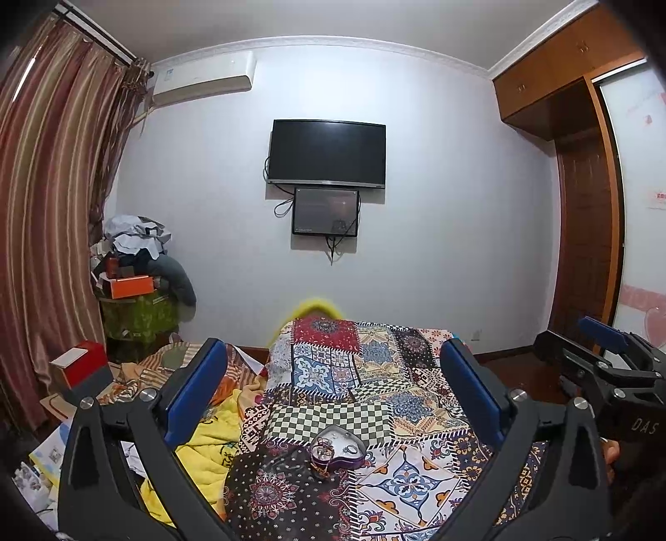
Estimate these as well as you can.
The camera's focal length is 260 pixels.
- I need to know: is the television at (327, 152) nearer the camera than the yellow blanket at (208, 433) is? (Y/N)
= N.
